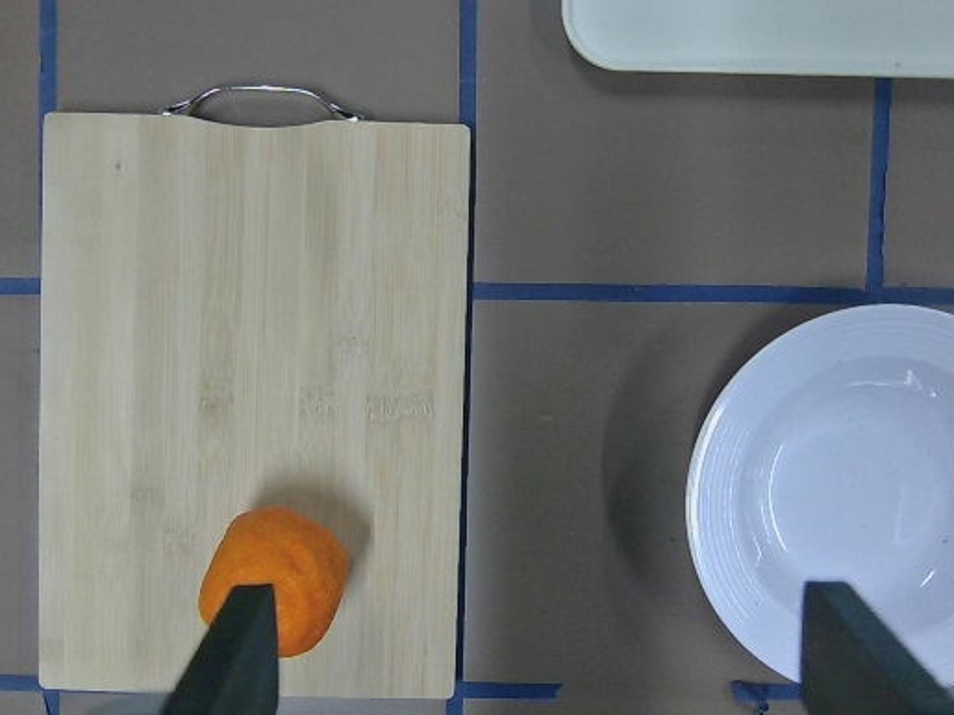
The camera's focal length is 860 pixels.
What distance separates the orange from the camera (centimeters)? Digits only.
44.8
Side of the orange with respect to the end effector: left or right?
left
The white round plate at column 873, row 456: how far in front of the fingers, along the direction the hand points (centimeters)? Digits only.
33.7
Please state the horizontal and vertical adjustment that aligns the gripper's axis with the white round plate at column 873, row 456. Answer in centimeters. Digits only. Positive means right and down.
22.8, 7.2
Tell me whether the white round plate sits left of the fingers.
No
